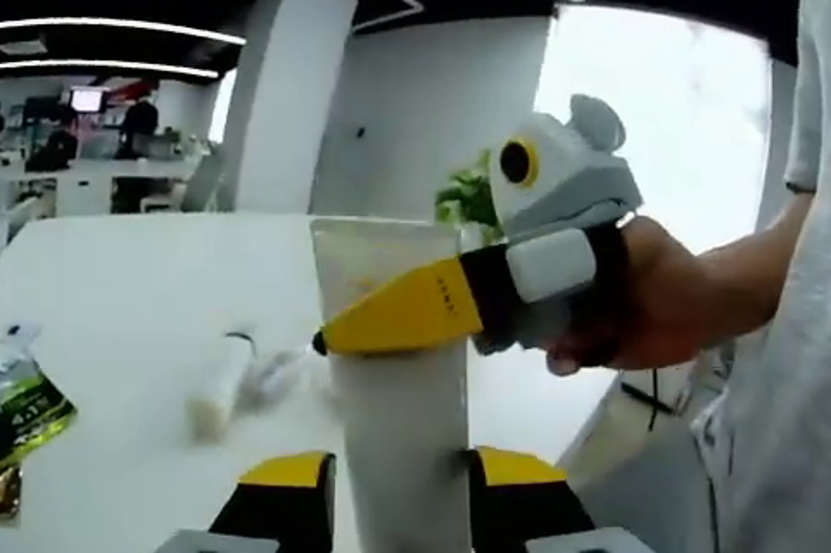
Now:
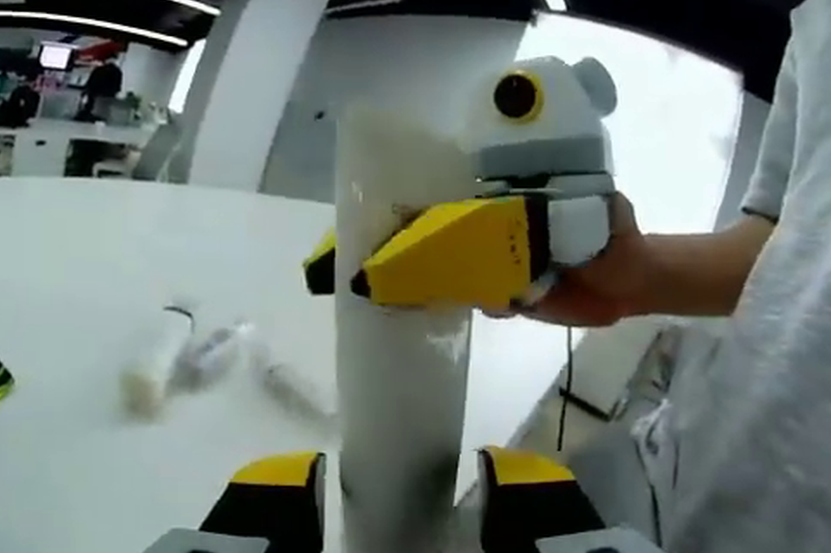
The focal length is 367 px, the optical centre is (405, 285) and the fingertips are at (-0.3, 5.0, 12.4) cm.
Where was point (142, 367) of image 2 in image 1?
[208, 394]
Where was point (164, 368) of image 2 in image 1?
[229, 394]
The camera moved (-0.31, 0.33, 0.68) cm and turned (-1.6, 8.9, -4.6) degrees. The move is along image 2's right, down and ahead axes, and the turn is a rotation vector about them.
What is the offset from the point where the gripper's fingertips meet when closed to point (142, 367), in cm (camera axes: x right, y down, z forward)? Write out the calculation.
In image 1: (208, 394)
Lens distortion: too large to triangulate
Estimated depth: about 23.9 cm
Right of the camera: about -21.6 cm
Down from the camera: about 6.7 cm
From the fingertips = (right, down, depth) - fingertips = (-21.6, 6.7, 23.9) - (-0.3, 5.0, 12.4) = (-21.3, 1.7, 11.5) cm
Would the fingertips close on that exact spot? no
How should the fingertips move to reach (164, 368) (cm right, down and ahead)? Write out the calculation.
In image 1: (229, 394)
Lens distortion: too large to triangulate
Estimated depth: about 26.5 cm
Right of the camera: about -21.0 cm
Down from the camera: about 7.3 cm
From the fingertips = (right, down, depth) - fingertips = (-21.0, 7.3, 26.5) - (-0.3, 5.0, 12.4) = (-20.7, 2.3, 14.1) cm
Would the fingertips close on that exact spot? no
